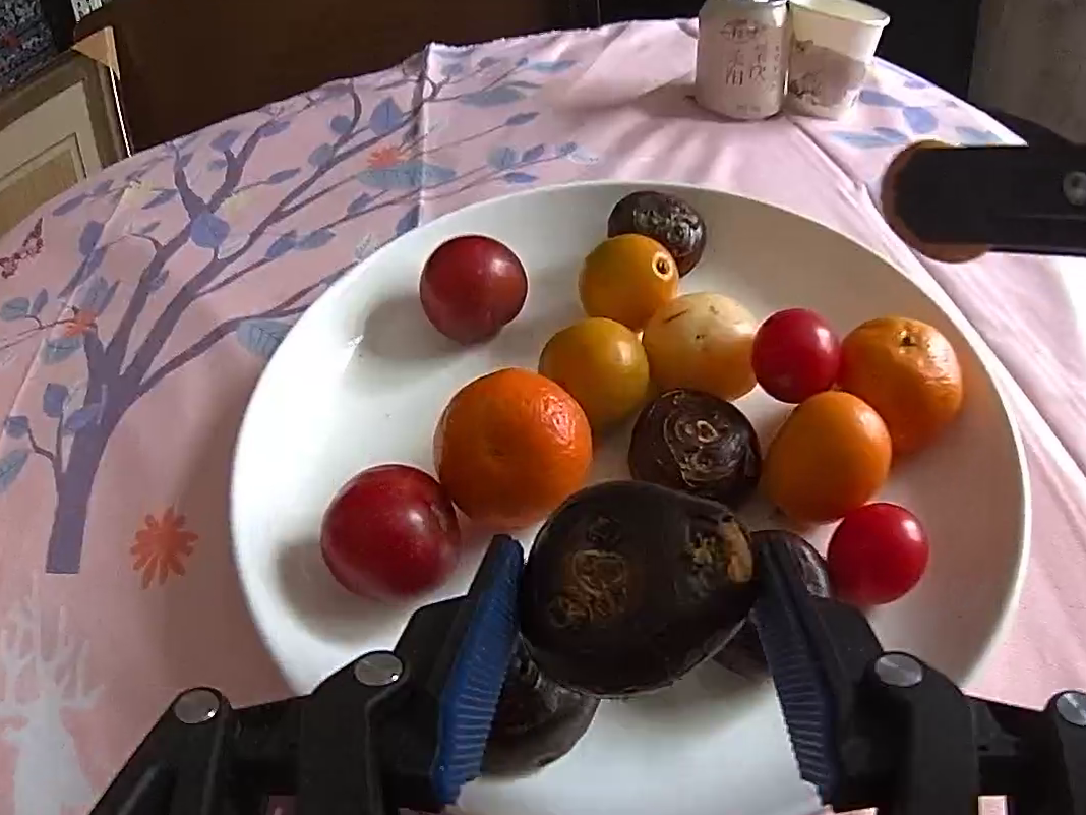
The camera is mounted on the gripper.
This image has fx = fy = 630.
The breadth of the dark wrinkled fruit is about 4.0 cm.
The distance between the lens and the paper cup is 36.1 cm.
The depth at the white plate is 20.3 cm.
Between the drink can at (742, 51) and the white plate at (320, 380), the distance is 33.2 cm.
